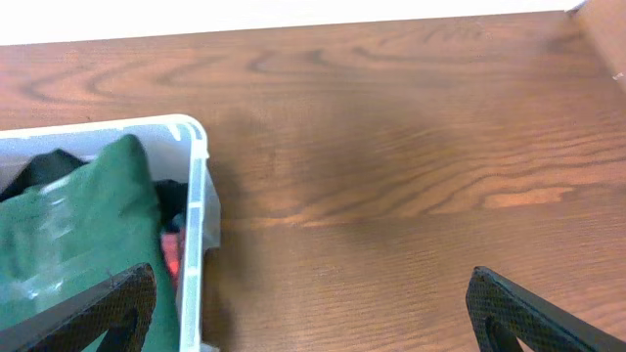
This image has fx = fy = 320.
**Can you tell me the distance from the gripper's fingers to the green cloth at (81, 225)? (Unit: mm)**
Approx. 205 mm.

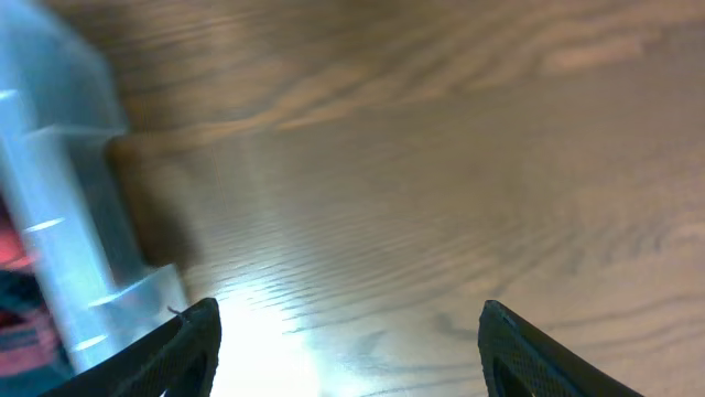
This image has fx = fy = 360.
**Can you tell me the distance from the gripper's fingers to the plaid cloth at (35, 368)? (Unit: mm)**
Approx. 183 mm.

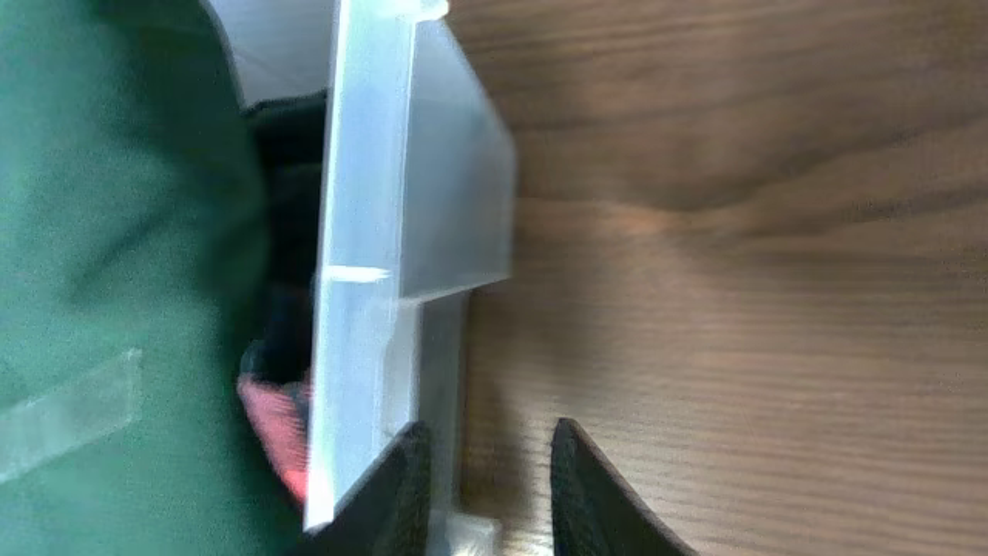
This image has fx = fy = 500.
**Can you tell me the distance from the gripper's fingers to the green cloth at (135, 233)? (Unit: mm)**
Approx. 78 mm.

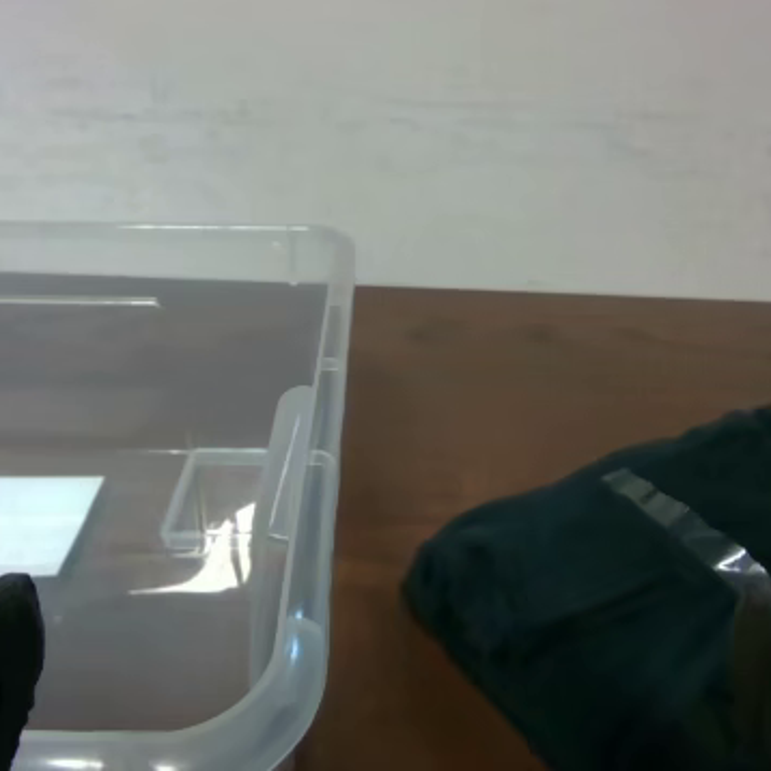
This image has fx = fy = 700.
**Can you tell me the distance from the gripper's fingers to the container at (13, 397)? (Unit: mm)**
Approx. 345 mm.

